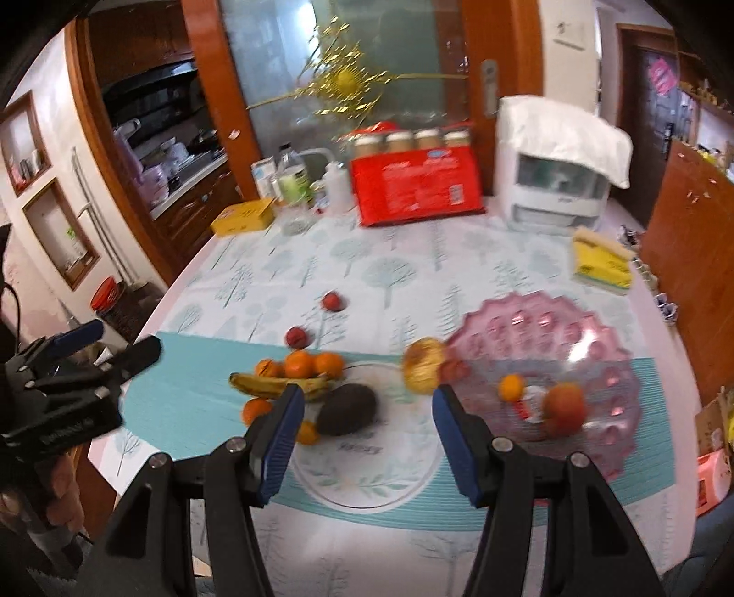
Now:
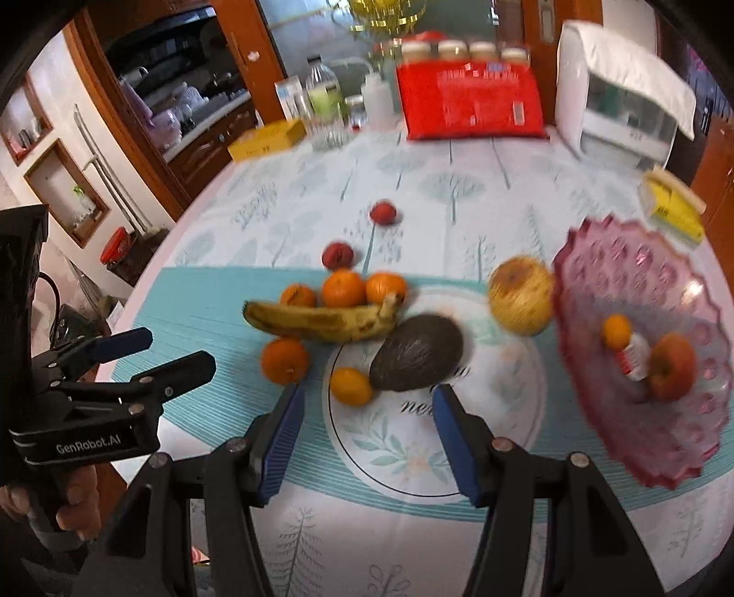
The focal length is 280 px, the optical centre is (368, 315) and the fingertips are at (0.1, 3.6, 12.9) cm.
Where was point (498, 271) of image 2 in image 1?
[407, 351]
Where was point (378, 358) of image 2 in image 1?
[320, 413]
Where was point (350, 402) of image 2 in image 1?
[302, 442]
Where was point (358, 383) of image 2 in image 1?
[308, 429]
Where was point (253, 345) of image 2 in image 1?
[237, 402]
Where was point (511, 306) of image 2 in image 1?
[412, 377]
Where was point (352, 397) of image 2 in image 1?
[303, 438]
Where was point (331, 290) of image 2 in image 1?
[290, 364]
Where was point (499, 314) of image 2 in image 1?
[408, 382]
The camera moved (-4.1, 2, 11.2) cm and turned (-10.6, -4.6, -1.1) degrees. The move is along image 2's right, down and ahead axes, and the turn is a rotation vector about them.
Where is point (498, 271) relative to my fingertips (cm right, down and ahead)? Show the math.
In image 1: (407, 351)
Lens distortion: too large to triangulate
Depth by eye ≈ 23.1 cm
Right of the camera ≈ 11.7 cm
Down from the camera ≈ -4.0 cm
Offset = (right, down, depth) - fingertips = (11.7, -4.0, 23.1) - (0.1, 3.6, 12.9) = (11.6, -7.6, 10.2) cm
If I closed now, would that point be between the fingertips? no
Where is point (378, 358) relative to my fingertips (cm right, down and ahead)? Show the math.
In image 1: (320, 413)
Lens distortion: too large to triangulate
Depth by eye ≈ 21.9 cm
Right of the camera = (x - centre x) * depth / focal length = (378 - 368) * 21.9 / 280 = 0.8 cm
Down from the camera = (y - centre y) * depth / focal length = (358 - 315) * 21.9 / 280 = 3.4 cm
Offset = (right, down, depth) - fingertips = (0.8, 3.4, 21.9) - (0.1, 3.6, 12.9) = (0.7, -0.2, 9.0) cm
If I closed now, would that point be between the fingertips? no
